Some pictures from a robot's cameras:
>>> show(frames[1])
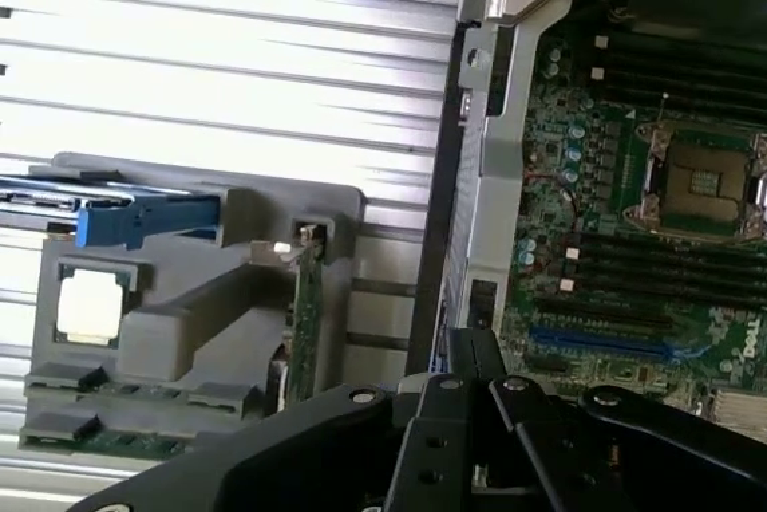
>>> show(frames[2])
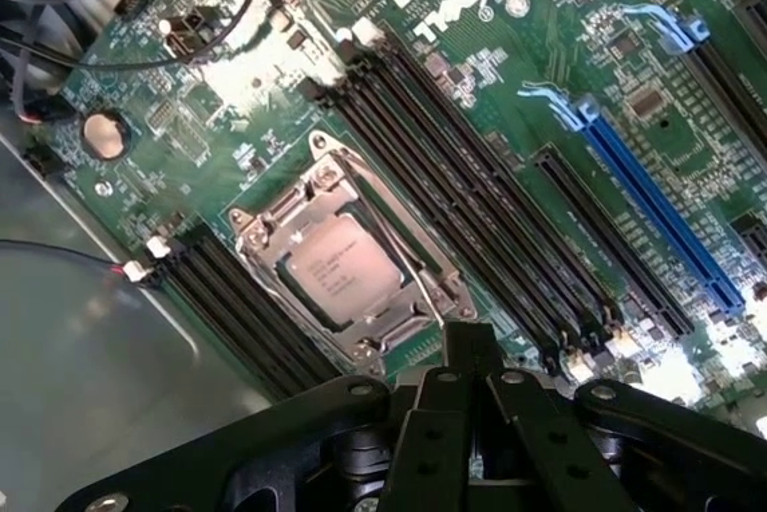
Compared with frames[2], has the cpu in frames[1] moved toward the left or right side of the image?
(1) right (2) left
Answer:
2
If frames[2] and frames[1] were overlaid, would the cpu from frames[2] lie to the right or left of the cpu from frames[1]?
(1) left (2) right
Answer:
2
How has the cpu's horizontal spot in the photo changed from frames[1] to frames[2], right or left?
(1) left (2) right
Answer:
2
